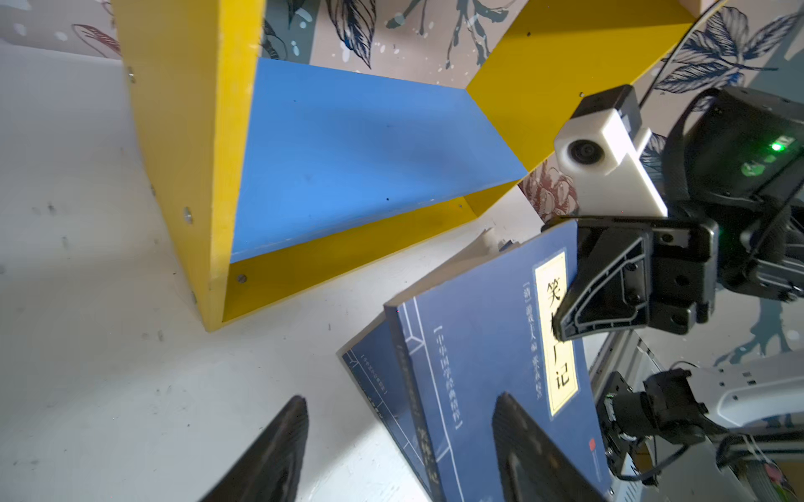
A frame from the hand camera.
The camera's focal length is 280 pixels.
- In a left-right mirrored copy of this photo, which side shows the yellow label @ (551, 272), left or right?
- Left.
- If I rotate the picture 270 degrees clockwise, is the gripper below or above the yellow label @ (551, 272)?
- Below.
